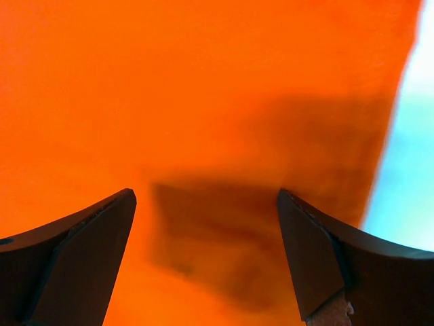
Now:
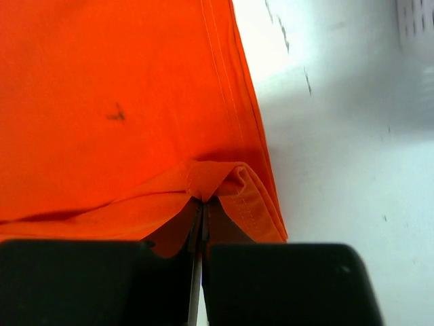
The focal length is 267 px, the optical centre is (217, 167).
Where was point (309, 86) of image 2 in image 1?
out of view
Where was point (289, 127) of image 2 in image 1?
out of view
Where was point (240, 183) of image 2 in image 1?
moved
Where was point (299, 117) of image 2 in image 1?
out of view
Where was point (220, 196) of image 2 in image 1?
moved
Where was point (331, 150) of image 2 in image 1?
out of view
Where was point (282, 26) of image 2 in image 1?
out of view
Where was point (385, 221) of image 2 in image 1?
out of view
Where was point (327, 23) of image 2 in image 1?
out of view
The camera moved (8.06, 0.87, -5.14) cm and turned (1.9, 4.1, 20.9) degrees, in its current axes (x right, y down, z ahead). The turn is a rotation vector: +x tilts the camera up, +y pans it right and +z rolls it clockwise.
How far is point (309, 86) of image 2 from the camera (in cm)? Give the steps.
Same point in image 1: out of view, so can't triangulate
Estimated depth ≈ 17.8 cm
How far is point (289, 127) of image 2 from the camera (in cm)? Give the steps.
Same point in image 1: out of view, so can't triangulate
Estimated depth ≈ 18.6 cm
